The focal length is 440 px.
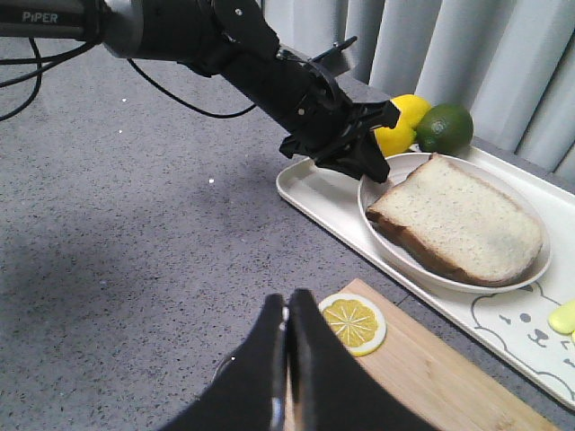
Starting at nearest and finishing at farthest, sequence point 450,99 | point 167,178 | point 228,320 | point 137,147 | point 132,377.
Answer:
point 132,377 → point 228,320 → point 167,178 → point 137,147 → point 450,99

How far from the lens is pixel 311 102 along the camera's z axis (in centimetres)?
40.8

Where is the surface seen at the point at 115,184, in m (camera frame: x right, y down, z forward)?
(-0.196, -0.024, 0.515)

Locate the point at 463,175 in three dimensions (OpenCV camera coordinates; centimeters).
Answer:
(18.4, -3.1, 45.9)

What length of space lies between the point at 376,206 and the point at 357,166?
48 millimetres

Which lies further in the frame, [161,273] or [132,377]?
[161,273]

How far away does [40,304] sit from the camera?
0.383 metres

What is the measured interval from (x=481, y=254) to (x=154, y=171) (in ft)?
1.216

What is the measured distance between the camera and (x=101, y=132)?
596mm

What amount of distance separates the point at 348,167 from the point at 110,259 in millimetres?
255

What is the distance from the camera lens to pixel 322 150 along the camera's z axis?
1.475ft

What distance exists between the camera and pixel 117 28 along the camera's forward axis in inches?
12.85

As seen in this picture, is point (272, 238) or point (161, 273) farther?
point (272, 238)

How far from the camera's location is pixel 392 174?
532 millimetres

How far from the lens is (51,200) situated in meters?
0.487

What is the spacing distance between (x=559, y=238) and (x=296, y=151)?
29.9 centimetres

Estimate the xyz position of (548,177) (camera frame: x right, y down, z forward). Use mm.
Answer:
(341, -36, 577)

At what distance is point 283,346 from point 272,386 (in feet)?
0.047

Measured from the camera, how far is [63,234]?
0.449 metres

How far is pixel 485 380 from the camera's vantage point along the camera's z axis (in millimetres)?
333

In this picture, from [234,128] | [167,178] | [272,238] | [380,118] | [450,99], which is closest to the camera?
[380,118]

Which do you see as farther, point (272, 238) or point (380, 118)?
point (272, 238)

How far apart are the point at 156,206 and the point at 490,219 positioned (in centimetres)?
34.3
